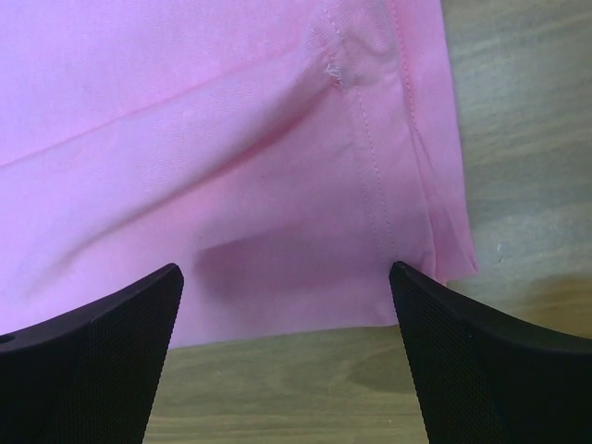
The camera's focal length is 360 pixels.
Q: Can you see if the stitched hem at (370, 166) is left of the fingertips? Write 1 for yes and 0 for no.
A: 0
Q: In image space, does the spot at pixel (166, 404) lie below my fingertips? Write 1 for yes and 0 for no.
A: 1
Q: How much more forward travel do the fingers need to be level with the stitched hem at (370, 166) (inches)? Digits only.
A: 1.1
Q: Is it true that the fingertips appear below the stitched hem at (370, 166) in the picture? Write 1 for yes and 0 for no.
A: 1
